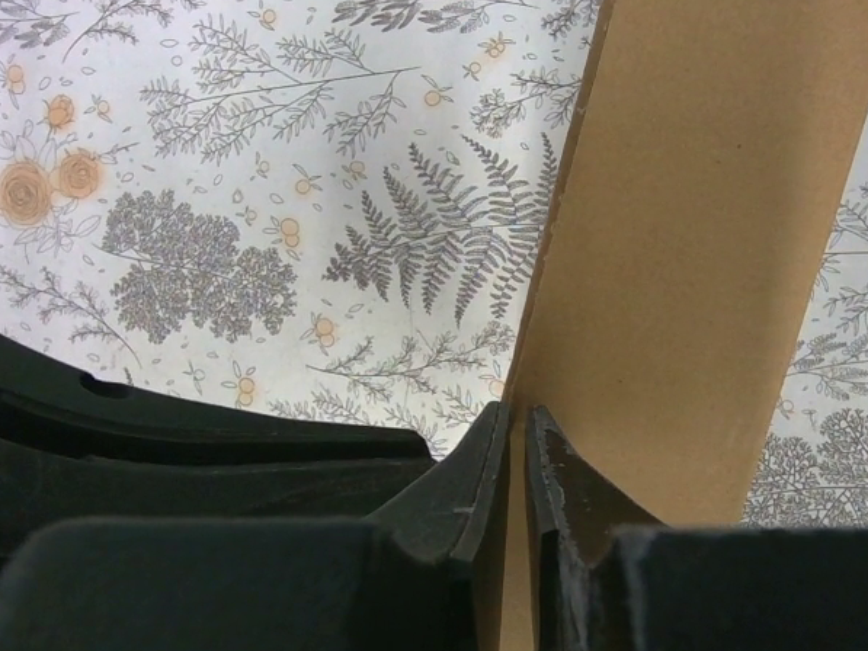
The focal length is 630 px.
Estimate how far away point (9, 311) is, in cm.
39.1
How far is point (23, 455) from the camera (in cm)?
9.1
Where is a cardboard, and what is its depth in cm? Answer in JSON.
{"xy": [734, 67], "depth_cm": 14.1}
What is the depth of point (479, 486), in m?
0.096
